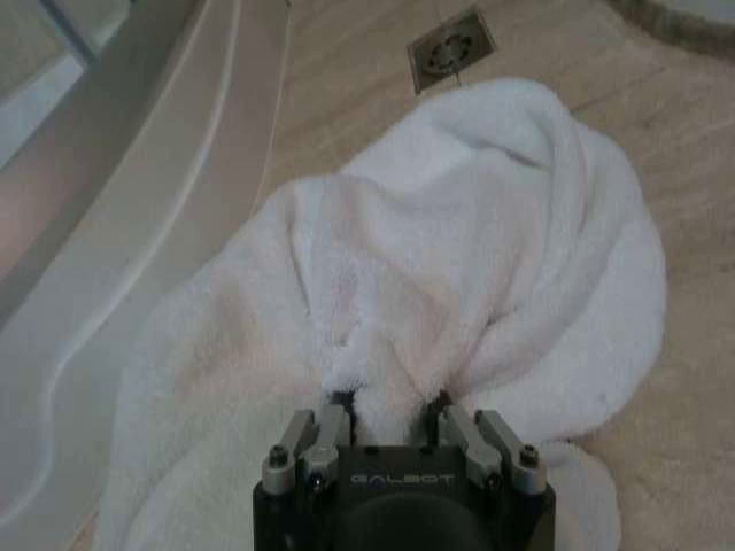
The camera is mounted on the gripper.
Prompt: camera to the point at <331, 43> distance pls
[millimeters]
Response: 602mm or so.

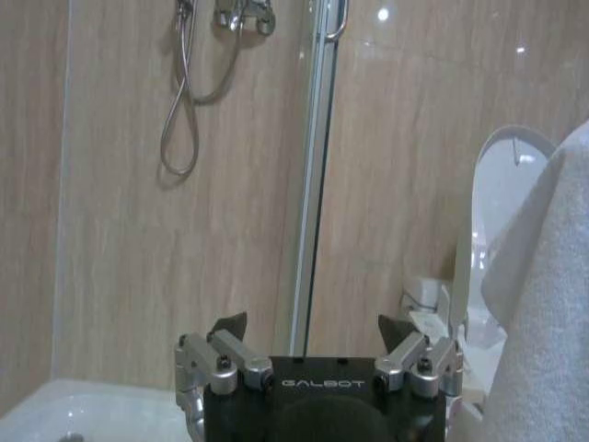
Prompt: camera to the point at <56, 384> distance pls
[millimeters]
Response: 1014mm or so.

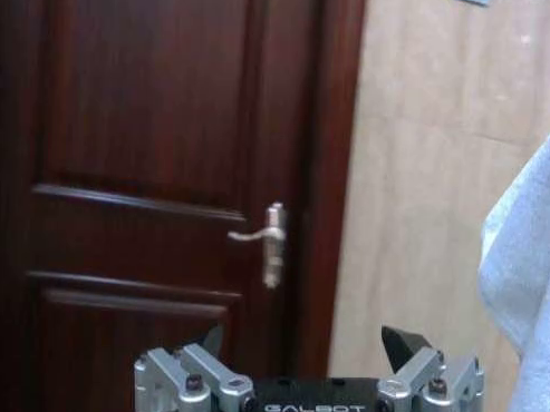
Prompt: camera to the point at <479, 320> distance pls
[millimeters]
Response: 818mm or so.

